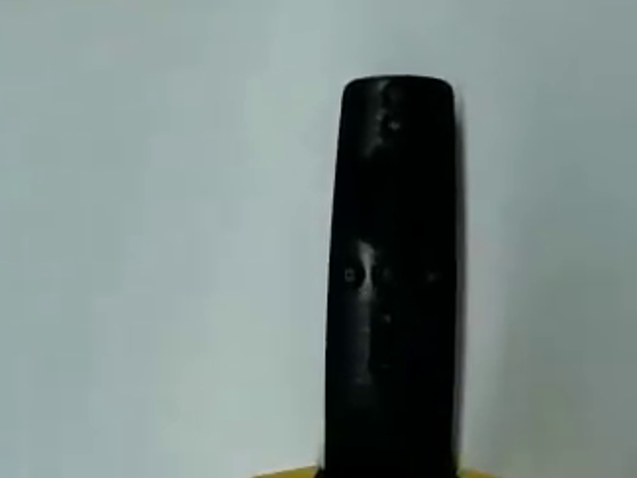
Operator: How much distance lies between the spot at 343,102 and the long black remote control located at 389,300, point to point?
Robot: about 2.5 inches
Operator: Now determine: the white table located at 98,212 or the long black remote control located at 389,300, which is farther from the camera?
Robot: the white table
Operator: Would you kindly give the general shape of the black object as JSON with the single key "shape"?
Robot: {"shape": "elongated rectangle"}
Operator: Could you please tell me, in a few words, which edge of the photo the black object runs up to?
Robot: The bottom edge
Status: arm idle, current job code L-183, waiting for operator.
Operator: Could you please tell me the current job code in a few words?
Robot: L-183
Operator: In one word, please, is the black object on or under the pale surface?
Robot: On
